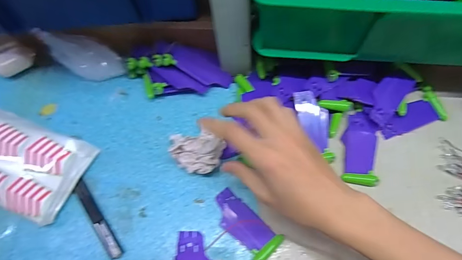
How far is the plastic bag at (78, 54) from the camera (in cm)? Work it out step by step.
Edges: (31, 30), (124, 74)
Actual span ≈ 13.5 cm
Span in pixels = √((124 − 31)² + (74 − 30)²) = 103 px
Focal length ≈ 290 px
Depth = focal length × actual span ÷ span in pixels = 290 × 13.5 ÷ 103 = 38.0 cm
